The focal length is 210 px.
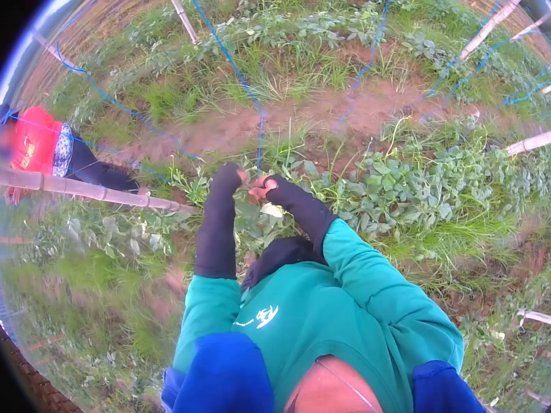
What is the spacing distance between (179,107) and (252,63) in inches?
24.56

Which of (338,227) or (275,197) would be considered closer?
(338,227)

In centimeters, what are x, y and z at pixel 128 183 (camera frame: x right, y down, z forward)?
(-103.2, -16.5, 120.6)

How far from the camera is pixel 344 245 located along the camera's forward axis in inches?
14.55

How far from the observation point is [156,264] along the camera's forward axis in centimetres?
125.3

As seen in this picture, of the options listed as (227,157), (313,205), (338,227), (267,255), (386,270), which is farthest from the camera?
(227,157)

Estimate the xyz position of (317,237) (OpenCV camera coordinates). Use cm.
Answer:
(8.2, 6.0, 41.0)

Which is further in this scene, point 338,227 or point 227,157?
point 227,157

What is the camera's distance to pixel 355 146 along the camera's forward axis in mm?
1178

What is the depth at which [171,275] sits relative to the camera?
133.7 centimetres

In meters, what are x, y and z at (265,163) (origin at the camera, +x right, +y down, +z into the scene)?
(-0.063, -0.253, 1.225)

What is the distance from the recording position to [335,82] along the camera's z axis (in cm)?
125.9

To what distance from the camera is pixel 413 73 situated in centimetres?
117.9

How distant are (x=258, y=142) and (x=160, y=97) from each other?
880mm

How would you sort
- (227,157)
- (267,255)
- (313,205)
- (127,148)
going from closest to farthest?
(313,205), (267,255), (227,157), (127,148)

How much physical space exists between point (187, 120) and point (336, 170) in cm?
113.2

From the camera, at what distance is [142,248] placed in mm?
1281

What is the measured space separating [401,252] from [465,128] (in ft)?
3.319

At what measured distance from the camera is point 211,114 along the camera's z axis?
1418 millimetres

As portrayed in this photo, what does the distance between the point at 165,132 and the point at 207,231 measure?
1434mm

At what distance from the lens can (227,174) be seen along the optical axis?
1.464 feet

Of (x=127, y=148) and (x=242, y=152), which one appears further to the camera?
(x=127, y=148)

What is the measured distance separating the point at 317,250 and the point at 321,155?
94.9 cm
